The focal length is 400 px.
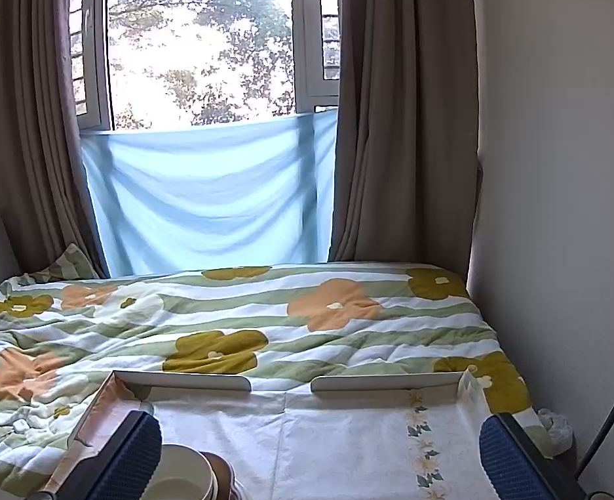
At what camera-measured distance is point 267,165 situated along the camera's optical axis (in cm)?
167.5

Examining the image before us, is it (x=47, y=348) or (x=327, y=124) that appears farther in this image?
(x=327, y=124)

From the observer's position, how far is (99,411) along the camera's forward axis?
22.66 inches

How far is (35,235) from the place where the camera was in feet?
5.24

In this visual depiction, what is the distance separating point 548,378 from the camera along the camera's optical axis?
0.89m

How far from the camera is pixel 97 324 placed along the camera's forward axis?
3.757ft

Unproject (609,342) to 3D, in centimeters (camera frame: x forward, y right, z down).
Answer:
(65.3, 63.3, 17.2)

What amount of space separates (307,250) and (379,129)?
63.1 cm

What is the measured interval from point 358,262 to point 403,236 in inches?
8.21

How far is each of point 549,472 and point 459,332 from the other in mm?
1055

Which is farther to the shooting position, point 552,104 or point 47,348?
point 47,348

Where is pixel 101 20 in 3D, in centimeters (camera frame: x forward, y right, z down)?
(145.9, -93.4, -108.6)

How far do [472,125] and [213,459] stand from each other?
4.541ft

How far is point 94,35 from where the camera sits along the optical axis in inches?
58.20

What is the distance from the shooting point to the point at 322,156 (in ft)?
5.47

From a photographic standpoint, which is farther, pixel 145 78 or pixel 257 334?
pixel 145 78

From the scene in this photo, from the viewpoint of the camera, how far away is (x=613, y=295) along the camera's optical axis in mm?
648
